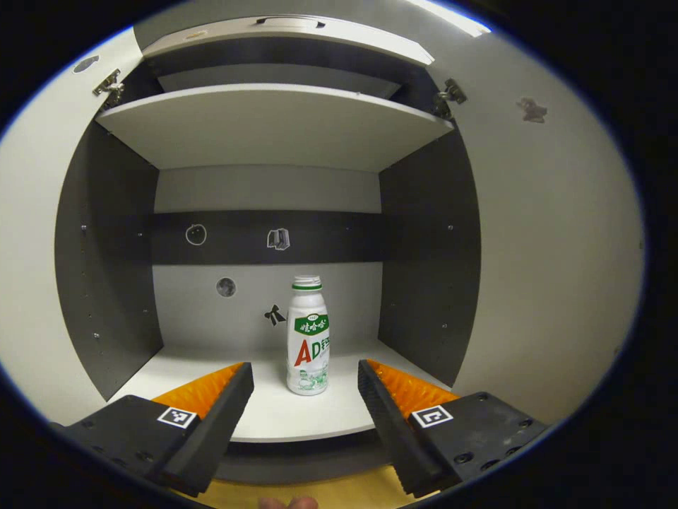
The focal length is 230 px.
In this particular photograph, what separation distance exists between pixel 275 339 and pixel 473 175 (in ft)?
1.594

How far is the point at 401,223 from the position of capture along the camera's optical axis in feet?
1.422

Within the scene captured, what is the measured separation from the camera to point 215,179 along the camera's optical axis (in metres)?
0.391

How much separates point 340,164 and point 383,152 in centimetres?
10.7

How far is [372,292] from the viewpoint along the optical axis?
50.4 cm

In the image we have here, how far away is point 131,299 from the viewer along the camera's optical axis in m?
0.255

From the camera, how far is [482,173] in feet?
0.732

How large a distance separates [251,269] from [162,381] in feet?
0.997

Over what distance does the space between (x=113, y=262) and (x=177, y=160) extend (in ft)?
0.847

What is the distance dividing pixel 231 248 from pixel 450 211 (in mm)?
394

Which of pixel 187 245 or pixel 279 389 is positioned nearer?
pixel 279 389

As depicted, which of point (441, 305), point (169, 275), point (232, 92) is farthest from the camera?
point (169, 275)

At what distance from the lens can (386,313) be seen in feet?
1.574

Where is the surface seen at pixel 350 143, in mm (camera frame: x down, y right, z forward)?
(-220, 27, 355)

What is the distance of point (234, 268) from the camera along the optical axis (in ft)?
1.339

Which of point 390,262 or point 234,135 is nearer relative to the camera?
point 234,135

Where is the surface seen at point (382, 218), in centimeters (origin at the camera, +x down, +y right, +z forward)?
(-9.3, 10.1, 50.4)

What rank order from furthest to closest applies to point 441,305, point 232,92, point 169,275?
point 169,275, point 441,305, point 232,92

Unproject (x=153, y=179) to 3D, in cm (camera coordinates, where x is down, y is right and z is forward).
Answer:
(-18.2, -37.2, 32.3)

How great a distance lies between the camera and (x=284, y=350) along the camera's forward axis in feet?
1.441

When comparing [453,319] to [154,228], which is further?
[154,228]

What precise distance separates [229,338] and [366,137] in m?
0.511

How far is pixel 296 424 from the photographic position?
0.675 feet
